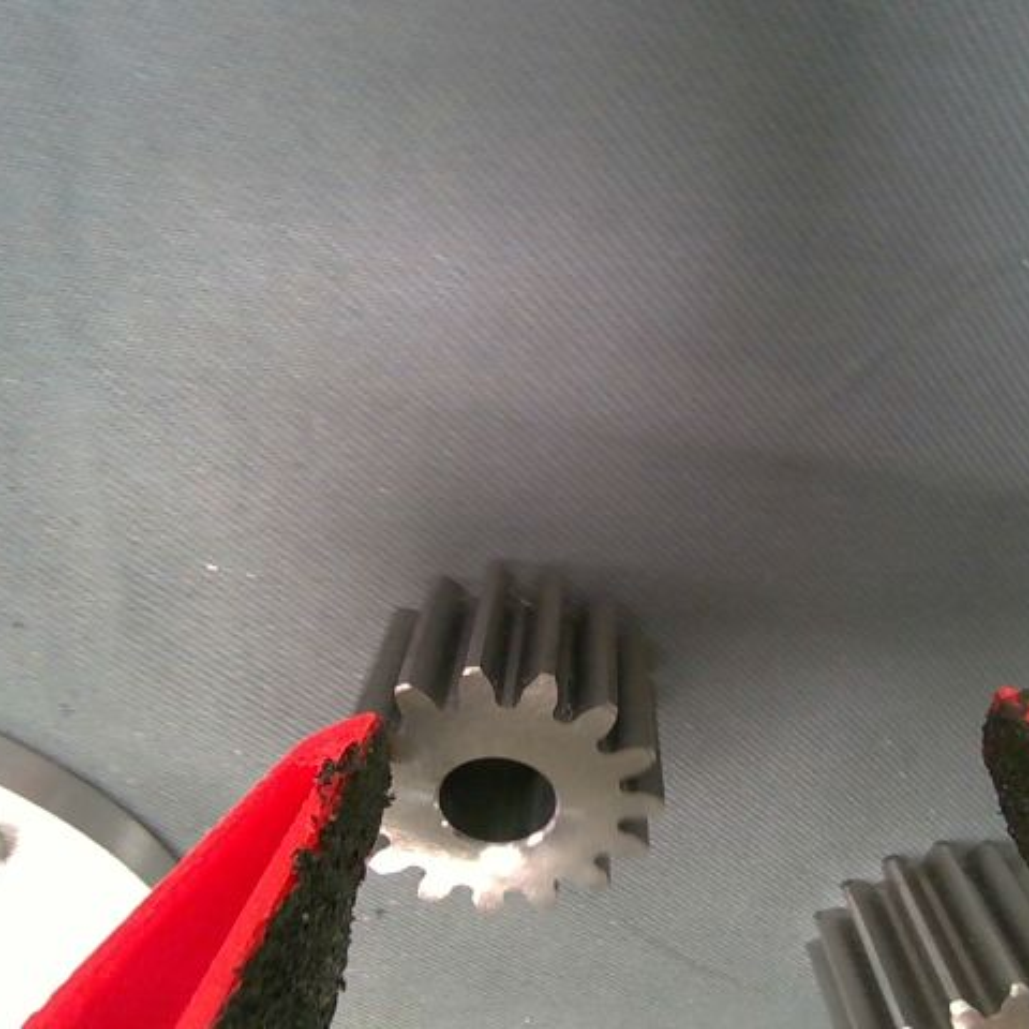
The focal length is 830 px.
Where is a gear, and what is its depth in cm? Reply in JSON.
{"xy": [528, 783], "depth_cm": 11.1}
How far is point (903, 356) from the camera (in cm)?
11.4
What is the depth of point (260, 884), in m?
0.069
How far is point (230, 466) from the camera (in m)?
0.109
